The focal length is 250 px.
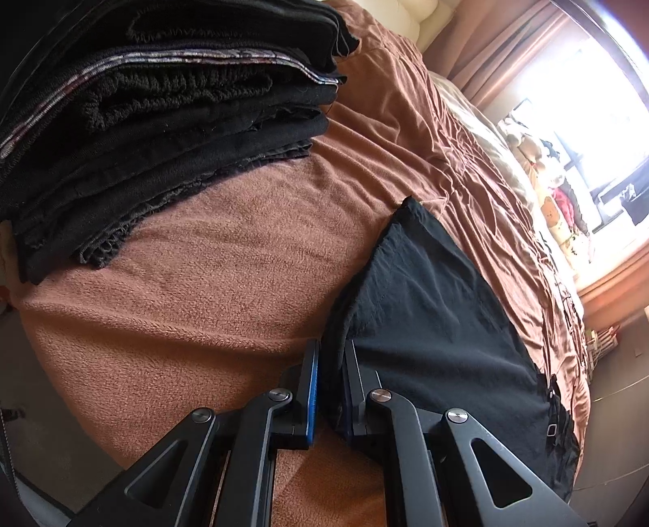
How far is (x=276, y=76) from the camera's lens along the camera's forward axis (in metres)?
0.116

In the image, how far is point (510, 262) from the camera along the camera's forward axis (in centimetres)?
41.0

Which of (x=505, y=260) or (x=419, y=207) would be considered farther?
(x=505, y=260)

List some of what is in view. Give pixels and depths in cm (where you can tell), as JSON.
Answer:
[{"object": "bed", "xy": [227, 276], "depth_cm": 13.6}, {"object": "pants", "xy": [426, 324]}]

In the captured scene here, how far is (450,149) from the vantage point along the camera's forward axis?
432 mm

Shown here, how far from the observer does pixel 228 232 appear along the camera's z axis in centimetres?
14.8

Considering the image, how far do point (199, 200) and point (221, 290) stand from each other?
0.231 feet

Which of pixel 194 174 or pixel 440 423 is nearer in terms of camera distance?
pixel 440 423

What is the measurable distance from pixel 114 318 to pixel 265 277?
91mm

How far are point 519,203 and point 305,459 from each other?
0.950m

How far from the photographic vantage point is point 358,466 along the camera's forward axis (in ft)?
0.381

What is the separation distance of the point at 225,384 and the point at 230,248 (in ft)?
0.264

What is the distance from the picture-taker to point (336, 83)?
0.178 m

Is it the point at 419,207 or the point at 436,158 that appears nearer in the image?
the point at 419,207

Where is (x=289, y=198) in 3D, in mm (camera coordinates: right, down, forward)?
(-29, -67, 194)

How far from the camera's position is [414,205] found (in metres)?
0.243

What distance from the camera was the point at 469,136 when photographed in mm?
628

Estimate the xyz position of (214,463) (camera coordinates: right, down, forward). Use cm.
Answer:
(-3.1, 5.2, 5.1)
